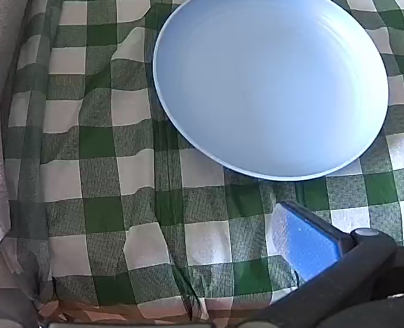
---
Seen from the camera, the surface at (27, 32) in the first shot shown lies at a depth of 0.35 metres.
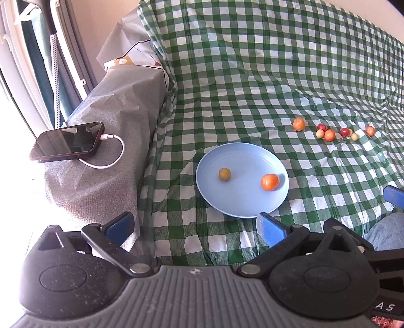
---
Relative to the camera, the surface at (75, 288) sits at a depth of 0.04 metres.
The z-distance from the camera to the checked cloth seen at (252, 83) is 0.62 metres.
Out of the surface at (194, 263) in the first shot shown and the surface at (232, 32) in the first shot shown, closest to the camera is the surface at (194, 263) in the first shot shown.
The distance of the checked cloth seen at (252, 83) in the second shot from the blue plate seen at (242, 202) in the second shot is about 0.47 metres.
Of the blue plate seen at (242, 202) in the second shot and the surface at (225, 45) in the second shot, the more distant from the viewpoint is the surface at (225, 45) in the second shot.
